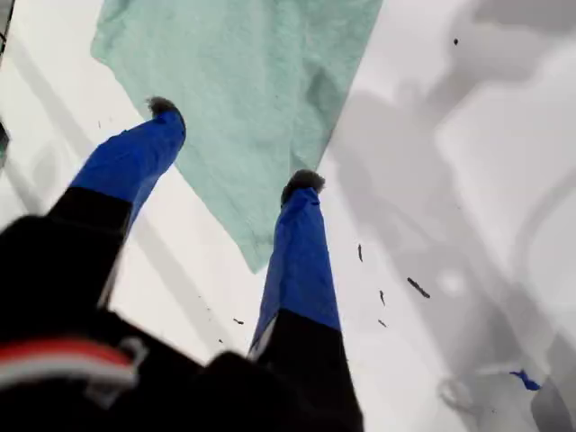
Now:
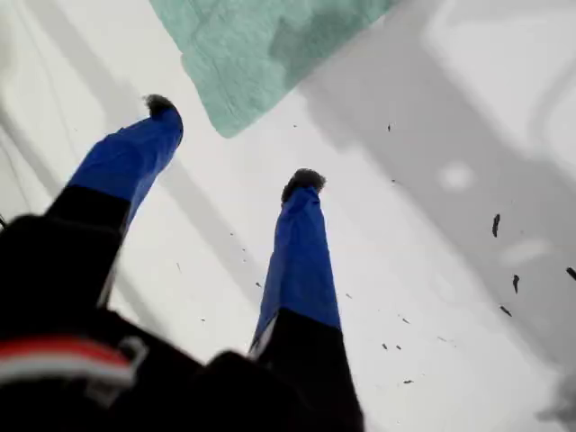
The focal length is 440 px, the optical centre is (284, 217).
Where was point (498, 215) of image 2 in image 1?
[359, 244]
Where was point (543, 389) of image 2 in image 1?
[418, 388]
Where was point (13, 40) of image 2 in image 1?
[50, 162]
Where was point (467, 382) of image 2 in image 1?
[368, 396]
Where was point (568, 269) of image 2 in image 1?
[407, 277]
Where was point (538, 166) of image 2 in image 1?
[373, 205]
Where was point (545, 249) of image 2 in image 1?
[391, 264]
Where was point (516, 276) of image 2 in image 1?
[379, 289]
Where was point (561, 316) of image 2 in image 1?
[412, 317]
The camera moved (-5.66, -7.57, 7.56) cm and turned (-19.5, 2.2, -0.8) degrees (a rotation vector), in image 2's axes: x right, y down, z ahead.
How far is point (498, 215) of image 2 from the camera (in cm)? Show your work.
In image 1: (359, 244)
Lens distortion: small
With the camera's turn undone = (359, 244) rotated by (19.5, -2.2, 0.8) degrees = (345, 92)
Disparity in x = 345 - 498 = -153 px
Pixels from centre = 345 - 284 = 61 px
Depth = (focal length * move right - pixels from centre * move ahead) / disparity = (440 * (-5.66) - 61 * 7.56) / (-153) = (-2490.4 - 461.16) / (-153) = -2951.56 / (-153) = 19.3 cm
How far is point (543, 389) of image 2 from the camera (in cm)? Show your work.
In image 1: (418, 388)
Lens distortion: small
With the camera's turn undone = (418, 388) rotated by (19.5, -2.2, 0.8) degrees = (390, 231)
Disparity in y = 231 - 389 = -158 px
Pixels from centre = 231 - 217 = 14 px
Depth = (focal length * move down - pixels from centre * move ahead) / disparity = (440 * (-7.57) - 14 * 7.56) / (-158) = (-3330.8 - 105.84) / (-158) = -3436.64 / (-158) = 21.8 cm
